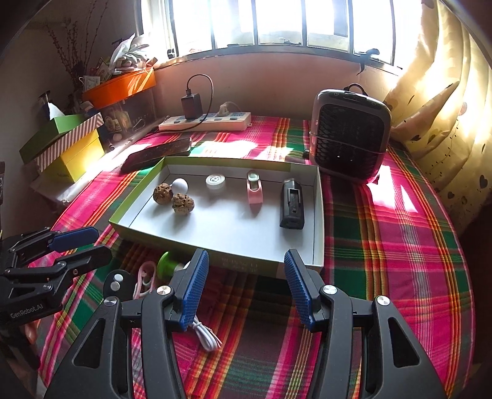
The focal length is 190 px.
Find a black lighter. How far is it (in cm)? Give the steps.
Position in the image: (291, 198)
Endpoints: (280, 203), (303, 204)
Size in pixels = √((303 - 280)² + (204 - 203)²) = 23 px
Actual size ≈ 2.6 cm
Distance from the camera = focal length · actual size / size in pixels = 190 · 2.6 / 23 = 21.5 cm
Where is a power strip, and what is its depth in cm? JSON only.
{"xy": [236, 121], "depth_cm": 41.1}
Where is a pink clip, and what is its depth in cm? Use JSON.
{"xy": [255, 193], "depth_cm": 22.8}
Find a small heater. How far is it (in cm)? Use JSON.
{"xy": [349, 136], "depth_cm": 21.4}
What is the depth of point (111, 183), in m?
0.318
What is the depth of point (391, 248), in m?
0.174
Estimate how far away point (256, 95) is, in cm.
50.2
